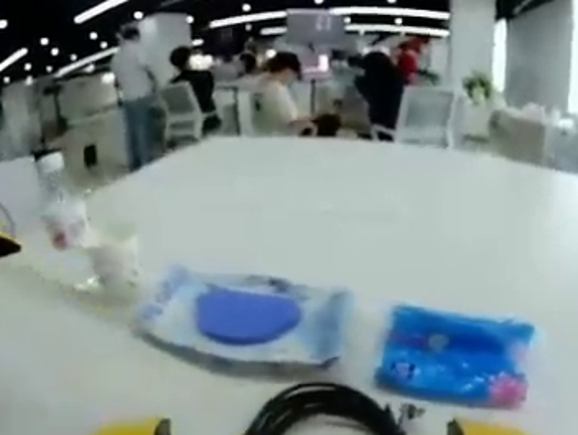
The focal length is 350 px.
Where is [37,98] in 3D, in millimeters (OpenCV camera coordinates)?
(-3887, -2036, 4190)

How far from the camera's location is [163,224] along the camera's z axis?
574 mm

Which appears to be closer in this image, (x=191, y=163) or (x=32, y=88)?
(x=191, y=163)

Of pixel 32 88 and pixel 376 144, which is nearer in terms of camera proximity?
pixel 376 144

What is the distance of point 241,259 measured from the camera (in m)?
0.450

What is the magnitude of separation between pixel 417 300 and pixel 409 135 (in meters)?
2.097

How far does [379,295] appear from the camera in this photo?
36.5cm

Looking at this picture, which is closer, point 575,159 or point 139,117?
point 575,159

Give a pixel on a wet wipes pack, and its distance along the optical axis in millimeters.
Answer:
[246, 320], 324 millimeters

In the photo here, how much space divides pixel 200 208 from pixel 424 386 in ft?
1.644

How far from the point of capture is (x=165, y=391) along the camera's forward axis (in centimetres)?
25.5

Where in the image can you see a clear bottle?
(61, 218)

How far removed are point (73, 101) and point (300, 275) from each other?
5659 mm

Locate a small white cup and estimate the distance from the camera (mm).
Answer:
(116, 261), 351 mm

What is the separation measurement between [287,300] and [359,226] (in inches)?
8.55

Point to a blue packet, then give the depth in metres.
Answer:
(456, 355), 0.255 metres

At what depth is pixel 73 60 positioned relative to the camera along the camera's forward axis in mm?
4537

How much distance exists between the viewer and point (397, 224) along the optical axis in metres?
0.528

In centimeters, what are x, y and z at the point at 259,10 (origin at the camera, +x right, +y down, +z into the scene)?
(-53.3, -359.0, 525.8)

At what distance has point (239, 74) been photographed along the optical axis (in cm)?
359.5

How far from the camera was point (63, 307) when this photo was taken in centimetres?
36.7
